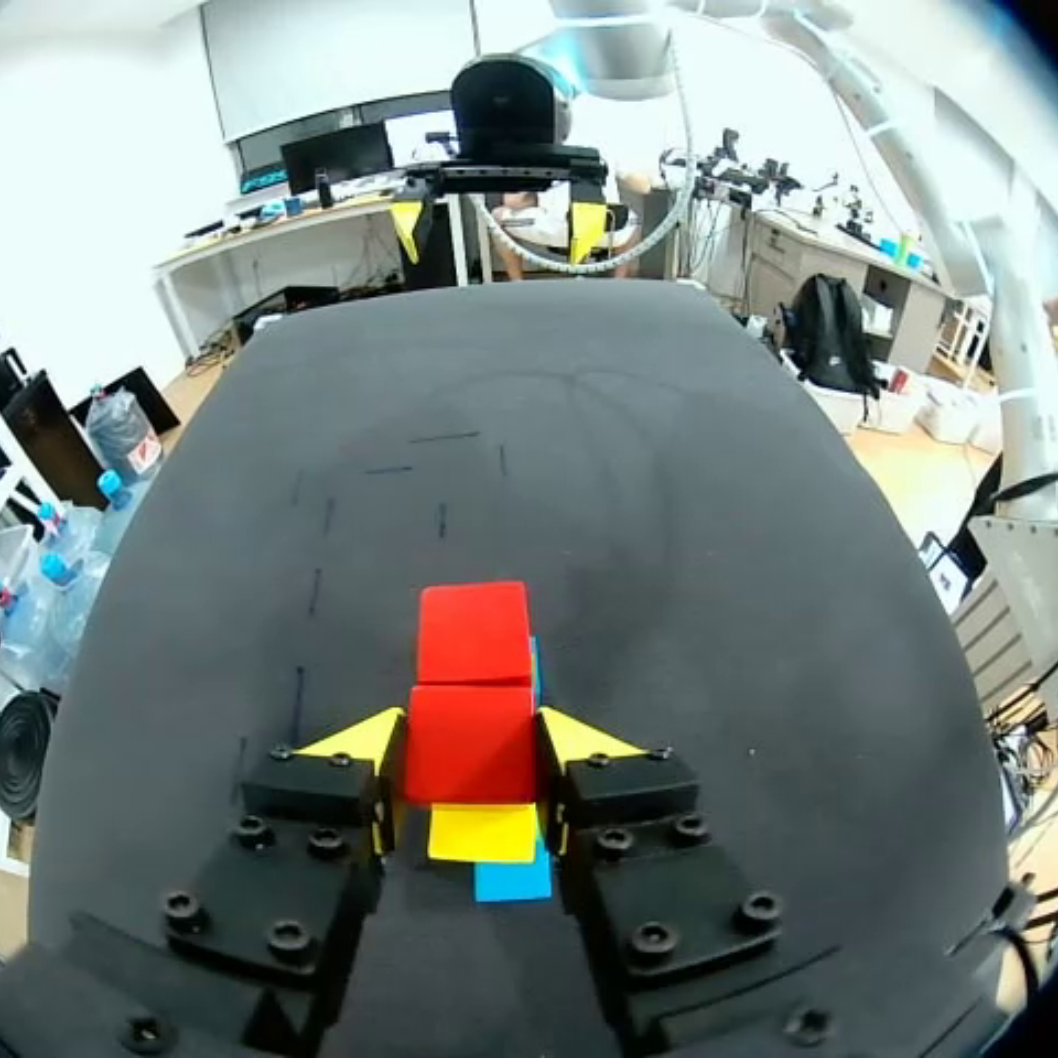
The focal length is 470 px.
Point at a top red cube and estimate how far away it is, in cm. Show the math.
Position in the image: (474, 627)
Endpoints: (419, 633), (527, 633)
Apparent size = 527 - 419 = 108 px
Physical size ≈ 3.0 cm
Depth = focal length * physical size / apparent size = 470 * 3.0 / 108 = 13.1 cm
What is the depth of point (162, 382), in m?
2.17
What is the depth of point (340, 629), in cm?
26.8
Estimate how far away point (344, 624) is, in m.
0.27
